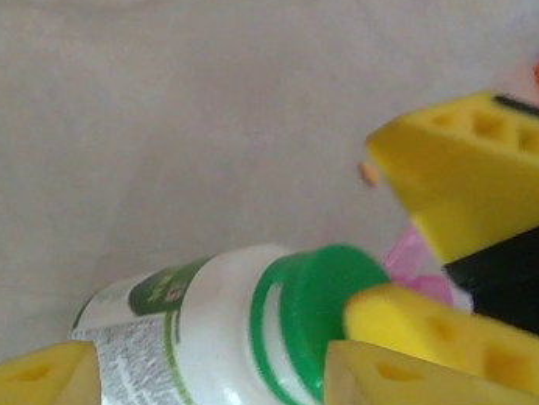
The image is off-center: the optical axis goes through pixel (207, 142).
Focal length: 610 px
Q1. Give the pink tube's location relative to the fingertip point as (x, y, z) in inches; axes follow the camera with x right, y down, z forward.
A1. 4.5, 1.3, 9.7

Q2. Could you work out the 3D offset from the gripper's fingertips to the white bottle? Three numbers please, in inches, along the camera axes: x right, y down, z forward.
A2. -0.2, 0.7, 2.5

